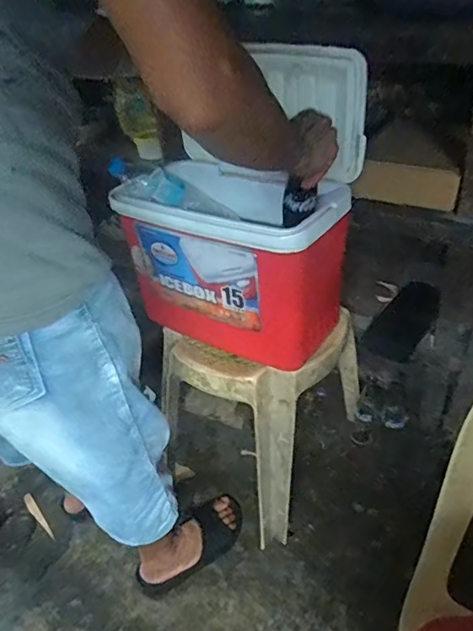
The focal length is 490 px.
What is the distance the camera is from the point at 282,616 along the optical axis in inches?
36.82

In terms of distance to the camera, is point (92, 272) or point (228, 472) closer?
point (92, 272)

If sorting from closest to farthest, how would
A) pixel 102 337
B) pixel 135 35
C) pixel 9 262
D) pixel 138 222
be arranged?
pixel 135 35, pixel 9 262, pixel 102 337, pixel 138 222

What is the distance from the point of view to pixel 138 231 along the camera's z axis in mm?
882

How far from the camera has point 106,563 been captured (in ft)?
3.408

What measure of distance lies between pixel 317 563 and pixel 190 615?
0.270 metres

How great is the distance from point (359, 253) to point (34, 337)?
84.7cm

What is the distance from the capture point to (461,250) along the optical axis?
2.929 feet

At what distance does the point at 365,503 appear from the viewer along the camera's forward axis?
3.675 feet

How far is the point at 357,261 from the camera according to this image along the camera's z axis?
45.36 inches

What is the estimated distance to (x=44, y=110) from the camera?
0.429 metres

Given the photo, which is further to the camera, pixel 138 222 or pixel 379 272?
pixel 379 272

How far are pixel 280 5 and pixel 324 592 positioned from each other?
1158 millimetres

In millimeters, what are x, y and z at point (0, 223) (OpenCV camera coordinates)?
(-195, -76, 403)

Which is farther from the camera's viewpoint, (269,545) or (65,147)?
(269,545)

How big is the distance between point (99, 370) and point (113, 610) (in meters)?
0.680

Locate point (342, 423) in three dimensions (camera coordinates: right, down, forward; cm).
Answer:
(27.4, 27.8, 127.2)

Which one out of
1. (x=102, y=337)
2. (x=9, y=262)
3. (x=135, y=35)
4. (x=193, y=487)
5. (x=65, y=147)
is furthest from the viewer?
(x=193, y=487)

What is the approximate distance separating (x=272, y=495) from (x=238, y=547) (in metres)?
0.166

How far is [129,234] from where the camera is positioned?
0.904 m

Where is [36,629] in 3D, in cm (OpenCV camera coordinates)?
(-38.6, 60.7, 94.9)

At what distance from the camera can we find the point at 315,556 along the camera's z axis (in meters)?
1.012

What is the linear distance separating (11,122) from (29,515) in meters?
1.017
